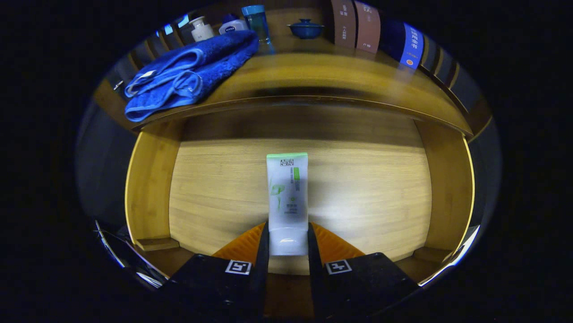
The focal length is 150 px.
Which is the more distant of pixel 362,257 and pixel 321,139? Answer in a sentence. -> I think pixel 321,139.
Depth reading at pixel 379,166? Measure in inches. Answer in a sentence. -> I'd estimate 7.3 inches.
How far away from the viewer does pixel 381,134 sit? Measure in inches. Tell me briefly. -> Close to 7.8 inches.
